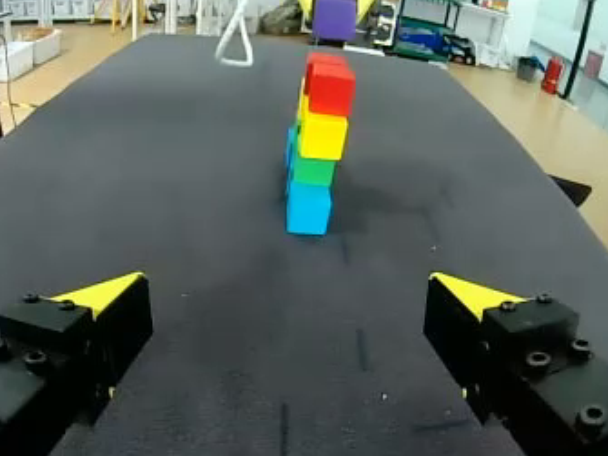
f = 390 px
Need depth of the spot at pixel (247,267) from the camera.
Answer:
about 268 mm
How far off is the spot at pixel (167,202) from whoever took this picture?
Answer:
about 308 mm
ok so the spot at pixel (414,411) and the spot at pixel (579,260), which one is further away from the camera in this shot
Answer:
the spot at pixel (579,260)
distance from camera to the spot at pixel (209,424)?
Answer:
about 177 mm
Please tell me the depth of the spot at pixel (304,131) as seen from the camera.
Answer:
about 270 mm
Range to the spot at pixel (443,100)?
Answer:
about 593 mm
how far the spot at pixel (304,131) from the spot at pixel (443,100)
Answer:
about 424 mm
